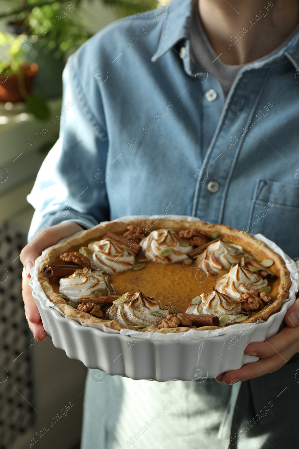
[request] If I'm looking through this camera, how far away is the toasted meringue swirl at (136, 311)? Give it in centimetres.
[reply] Close to 56.2 cm.
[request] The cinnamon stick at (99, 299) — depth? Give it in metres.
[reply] It's 0.581 m away.
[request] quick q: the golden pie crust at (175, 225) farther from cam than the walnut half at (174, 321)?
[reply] yes
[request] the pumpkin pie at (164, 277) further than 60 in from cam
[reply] no
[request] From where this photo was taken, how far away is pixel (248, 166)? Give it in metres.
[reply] Estimated at 0.701 m.
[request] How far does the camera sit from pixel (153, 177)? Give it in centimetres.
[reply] Close to 72.2 cm.
